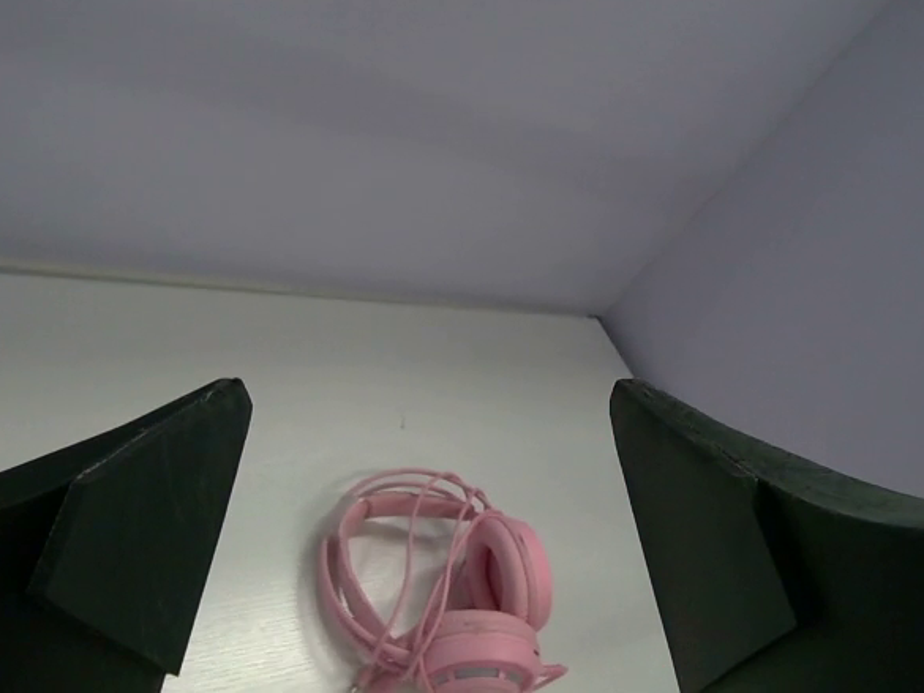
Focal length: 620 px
the headphones forward offset from the jaw tips along the approach axis: 20 mm
the headphones offset left or right of the jaws: Right: 28 mm
